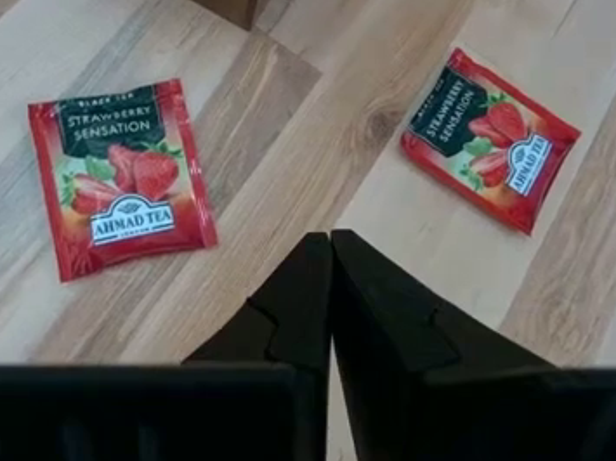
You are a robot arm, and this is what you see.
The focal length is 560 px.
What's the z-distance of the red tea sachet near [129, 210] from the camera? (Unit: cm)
Approximately 23.1 centimetres.
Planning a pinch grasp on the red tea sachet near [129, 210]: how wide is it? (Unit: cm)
Somewhere near 6.3 centimetres.
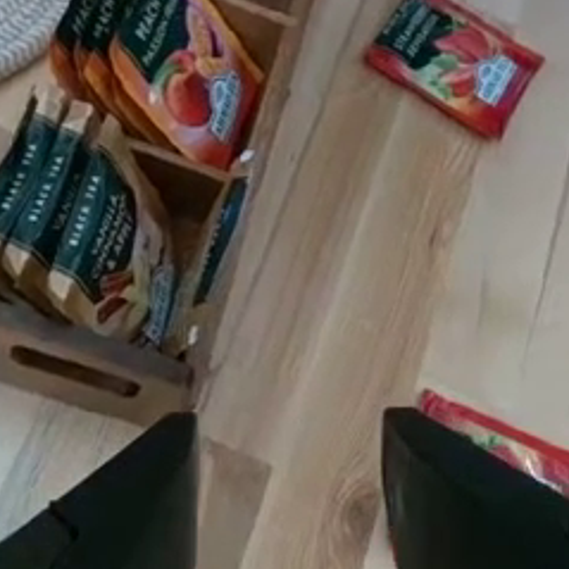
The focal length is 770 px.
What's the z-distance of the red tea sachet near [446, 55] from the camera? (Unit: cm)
Approximately 37.2 centimetres.
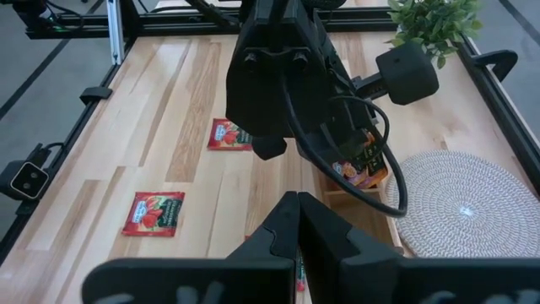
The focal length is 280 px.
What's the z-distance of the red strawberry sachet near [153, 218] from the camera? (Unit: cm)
Approximately 38.2 centimetres.
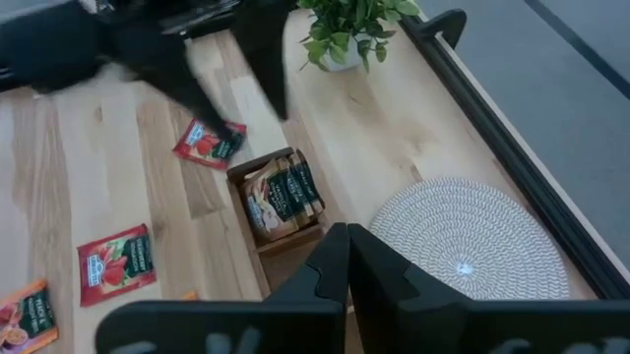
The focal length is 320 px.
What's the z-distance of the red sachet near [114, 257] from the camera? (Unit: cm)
Approximately 33.3 centimetres.
